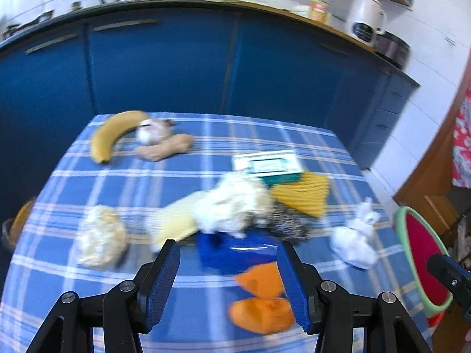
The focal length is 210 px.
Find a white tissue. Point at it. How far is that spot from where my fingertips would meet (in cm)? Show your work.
Where the fingertips would meet: at (229, 244), depth ≈ 13.1 cm
White tissue: at (239, 201), depth ≈ 17.7 cm
Ahead = object depth − fingertip depth = 17.7 − 13.1 = 4.6 cm
Right of the fingertips ≈ 0.8 cm
Down from the fingertips ≈ -2.4 cm
Total distance = √(ahead² + right² + down²) = √(4.6² + 0.8² + (-2.4)²) = 5.2 cm
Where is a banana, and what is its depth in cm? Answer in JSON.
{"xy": [124, 122], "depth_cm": 32.3}
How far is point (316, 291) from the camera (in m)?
0.07
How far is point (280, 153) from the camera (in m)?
0.30
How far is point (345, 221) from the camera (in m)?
0.27
